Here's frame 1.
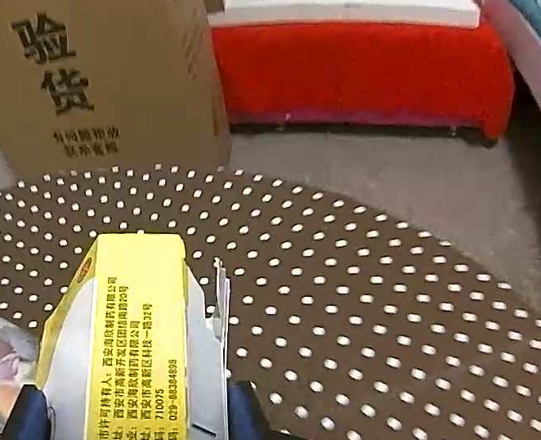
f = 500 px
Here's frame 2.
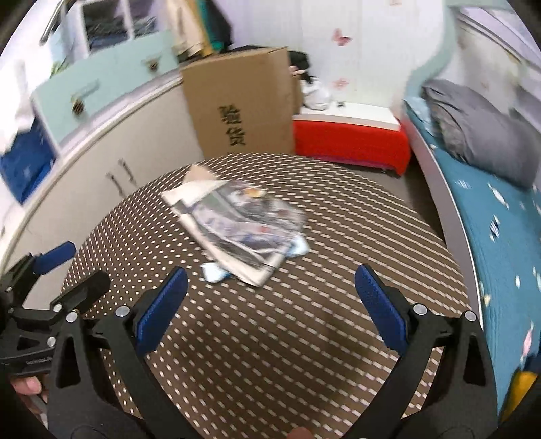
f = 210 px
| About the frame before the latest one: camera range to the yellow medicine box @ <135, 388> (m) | 0.094 |
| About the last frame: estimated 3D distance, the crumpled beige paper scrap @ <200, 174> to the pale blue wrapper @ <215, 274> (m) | 0.155 |
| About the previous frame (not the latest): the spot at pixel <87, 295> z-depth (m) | 0.106 |
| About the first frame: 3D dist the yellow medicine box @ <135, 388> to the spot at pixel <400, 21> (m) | 1.245 |
